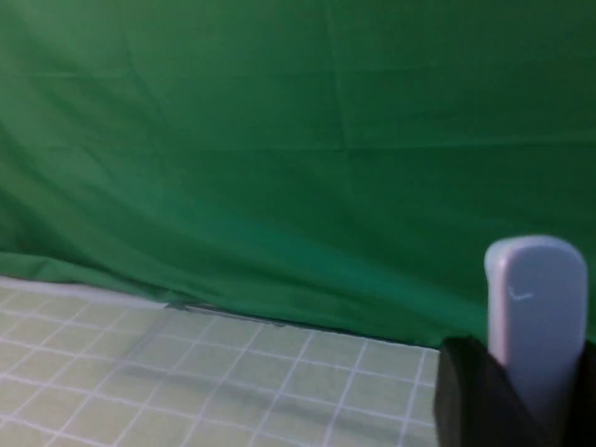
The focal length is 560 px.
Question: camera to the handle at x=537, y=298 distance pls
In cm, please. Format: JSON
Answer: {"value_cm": 10.5}

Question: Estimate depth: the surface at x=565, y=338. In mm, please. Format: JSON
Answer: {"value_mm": 106}

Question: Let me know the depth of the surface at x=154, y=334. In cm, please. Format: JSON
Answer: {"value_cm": 50.5}

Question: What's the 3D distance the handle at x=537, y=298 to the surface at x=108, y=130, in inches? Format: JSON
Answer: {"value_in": 19.0}

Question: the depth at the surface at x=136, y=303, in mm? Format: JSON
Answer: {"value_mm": 550}

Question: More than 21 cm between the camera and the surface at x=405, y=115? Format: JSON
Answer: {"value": true}

